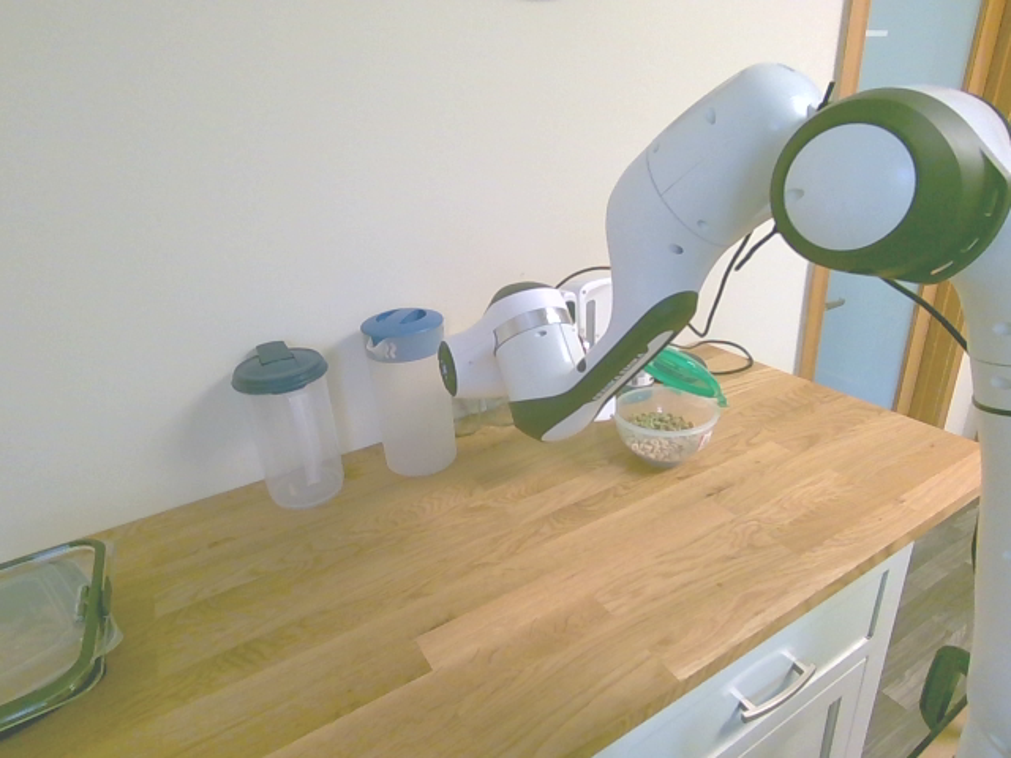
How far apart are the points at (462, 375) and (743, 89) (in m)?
0.413
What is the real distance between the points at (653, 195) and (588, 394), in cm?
20.7
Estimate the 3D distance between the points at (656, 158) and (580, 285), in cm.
33.8
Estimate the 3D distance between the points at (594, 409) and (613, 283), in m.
0.155
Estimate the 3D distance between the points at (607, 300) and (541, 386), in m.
0.239
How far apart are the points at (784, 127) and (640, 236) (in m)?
0.130
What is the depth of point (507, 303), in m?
0.686
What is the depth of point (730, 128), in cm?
43.1
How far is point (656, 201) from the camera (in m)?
0.487
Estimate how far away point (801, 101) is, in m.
0.420
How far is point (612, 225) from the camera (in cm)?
53.4
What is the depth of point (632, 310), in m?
0.544
